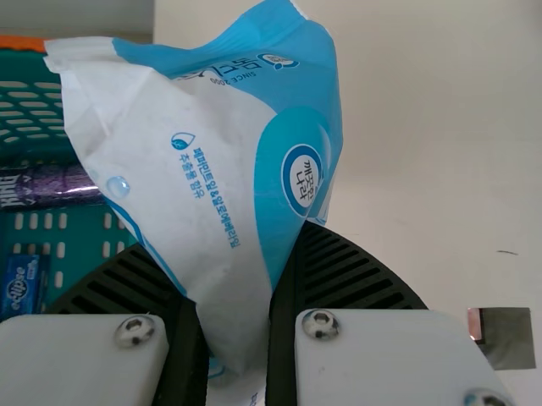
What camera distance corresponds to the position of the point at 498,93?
0.38 metres

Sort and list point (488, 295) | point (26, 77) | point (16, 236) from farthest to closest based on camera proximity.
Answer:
point (16, 236) > point (488, 295) > point (26, 77)

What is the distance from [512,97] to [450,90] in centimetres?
7.8

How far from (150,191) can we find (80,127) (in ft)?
0.07

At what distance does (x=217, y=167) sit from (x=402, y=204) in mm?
301

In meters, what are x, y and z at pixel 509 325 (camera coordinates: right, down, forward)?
(0.246, 0.132, 0.337)

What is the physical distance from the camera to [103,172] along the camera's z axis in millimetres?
78

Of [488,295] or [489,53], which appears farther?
[489,53]

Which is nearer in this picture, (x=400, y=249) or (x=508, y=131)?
(x=400, y=249)

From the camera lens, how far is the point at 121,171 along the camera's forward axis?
0.08 meters

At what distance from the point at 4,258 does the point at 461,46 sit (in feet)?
1.99

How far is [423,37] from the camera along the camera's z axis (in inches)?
14.72

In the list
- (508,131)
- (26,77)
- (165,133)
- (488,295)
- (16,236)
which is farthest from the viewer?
(16,236)

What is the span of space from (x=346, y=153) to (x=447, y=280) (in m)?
0.17

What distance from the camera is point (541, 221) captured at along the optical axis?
35.8cm

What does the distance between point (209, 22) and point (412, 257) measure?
1.060 ft

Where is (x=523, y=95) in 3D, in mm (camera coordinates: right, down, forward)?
(293, -119, 379)

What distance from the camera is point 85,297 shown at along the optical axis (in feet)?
0.27

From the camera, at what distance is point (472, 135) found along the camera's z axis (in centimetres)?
36.3

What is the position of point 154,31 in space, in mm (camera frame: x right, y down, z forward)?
(-121, -172, 339)

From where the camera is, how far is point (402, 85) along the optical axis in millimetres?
362

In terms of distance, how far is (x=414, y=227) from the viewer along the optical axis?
1.114ft

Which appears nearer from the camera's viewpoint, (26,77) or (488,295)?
(26,77)
